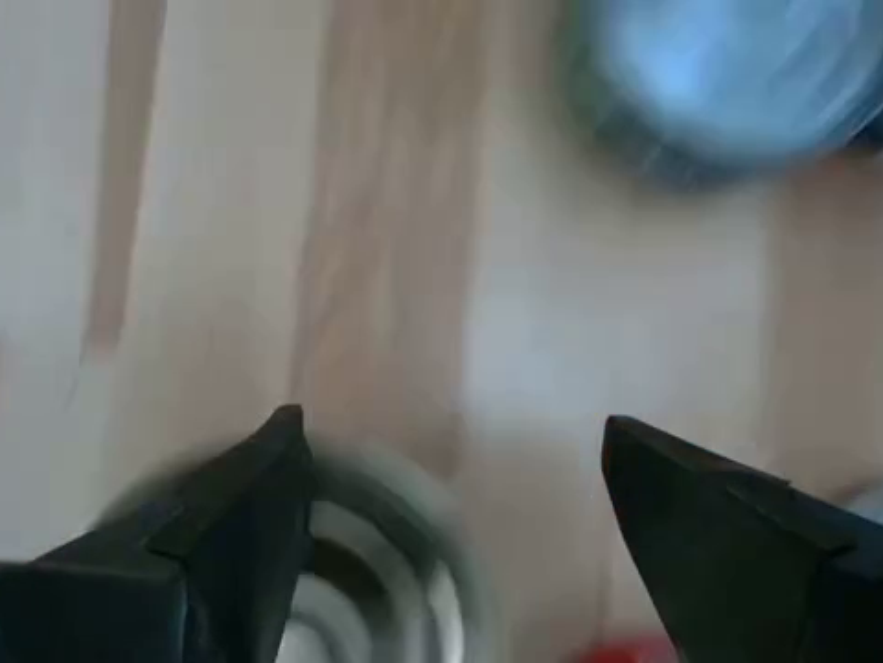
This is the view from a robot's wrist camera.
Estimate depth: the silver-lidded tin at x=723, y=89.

14.5 cm

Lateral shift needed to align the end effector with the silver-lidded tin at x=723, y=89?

6.5 cm right

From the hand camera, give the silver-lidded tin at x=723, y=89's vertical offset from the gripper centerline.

6.1 cm up

